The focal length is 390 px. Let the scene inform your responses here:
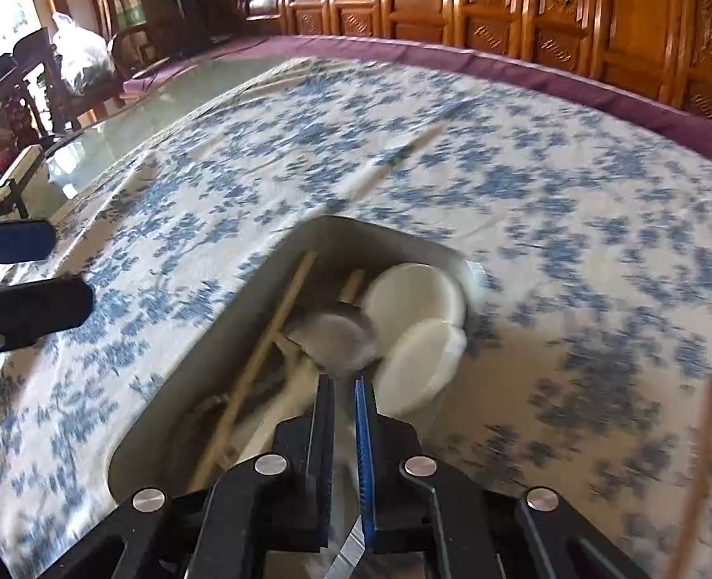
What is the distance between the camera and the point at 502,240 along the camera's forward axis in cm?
29.3

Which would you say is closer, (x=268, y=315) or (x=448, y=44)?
(x=268, y=315)

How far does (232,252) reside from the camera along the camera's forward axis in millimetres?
310

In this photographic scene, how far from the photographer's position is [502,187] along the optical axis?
0.338 m

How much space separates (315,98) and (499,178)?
305mm

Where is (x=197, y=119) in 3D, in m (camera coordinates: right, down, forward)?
(-0.239, -0.260, 0.520)

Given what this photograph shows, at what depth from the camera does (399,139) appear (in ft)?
1.334

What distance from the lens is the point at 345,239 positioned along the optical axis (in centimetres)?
24.9

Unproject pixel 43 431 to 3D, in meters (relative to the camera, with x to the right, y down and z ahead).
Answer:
(-0.232, 0.106, 0.208)

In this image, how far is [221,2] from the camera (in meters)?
1.381

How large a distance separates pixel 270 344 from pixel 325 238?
7.7cm

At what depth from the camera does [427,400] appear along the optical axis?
8.05 inches

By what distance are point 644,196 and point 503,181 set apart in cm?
16.7

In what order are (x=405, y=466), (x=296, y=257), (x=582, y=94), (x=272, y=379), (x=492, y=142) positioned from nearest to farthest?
(x=405, y=466)
(x=272, y=379)
(x=296, y=257)
(x=492, y=142)
(x=582, y=94)

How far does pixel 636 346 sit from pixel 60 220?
23.92 inches

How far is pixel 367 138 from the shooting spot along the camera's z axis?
416 mm

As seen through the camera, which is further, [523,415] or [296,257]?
[296,257]

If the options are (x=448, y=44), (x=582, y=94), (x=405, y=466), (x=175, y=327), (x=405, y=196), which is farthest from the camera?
(x=448, y=44)

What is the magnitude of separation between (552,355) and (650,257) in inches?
6.12

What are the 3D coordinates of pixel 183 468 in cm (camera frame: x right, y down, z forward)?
(-9.5, 9.9, 18.6)

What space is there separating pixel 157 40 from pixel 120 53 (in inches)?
6.81

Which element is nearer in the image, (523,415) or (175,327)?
(523,415)

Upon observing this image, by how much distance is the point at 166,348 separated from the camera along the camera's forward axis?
9.93 inches
